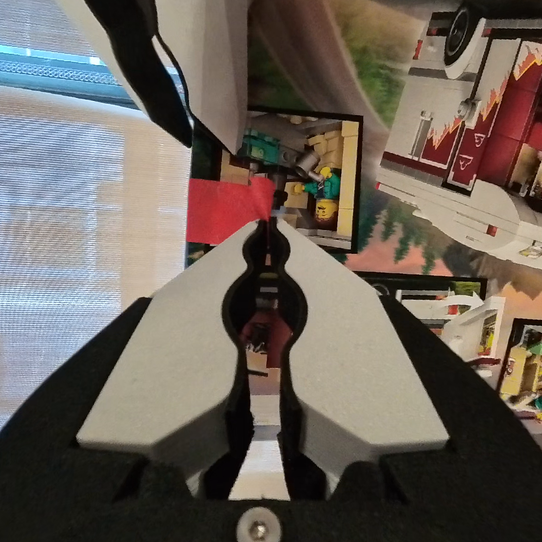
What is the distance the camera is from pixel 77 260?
1.855ft

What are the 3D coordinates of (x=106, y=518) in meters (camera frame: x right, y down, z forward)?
(-0.022, 0.032, 0.053)

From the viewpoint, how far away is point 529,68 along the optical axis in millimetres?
164

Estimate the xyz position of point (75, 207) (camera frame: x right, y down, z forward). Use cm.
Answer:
(-28.0, -9.3, 55.5)

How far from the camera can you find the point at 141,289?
589 mm

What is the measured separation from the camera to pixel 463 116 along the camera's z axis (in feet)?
0.534

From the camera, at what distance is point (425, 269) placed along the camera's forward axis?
0.570 feet

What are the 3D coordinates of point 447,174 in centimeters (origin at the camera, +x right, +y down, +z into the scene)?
(7.5, -4.2, 16.7)

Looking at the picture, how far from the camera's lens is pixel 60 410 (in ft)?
0.232

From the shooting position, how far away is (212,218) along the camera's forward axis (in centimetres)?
15.6

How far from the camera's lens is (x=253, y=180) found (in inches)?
6.09

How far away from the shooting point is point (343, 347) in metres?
0.082
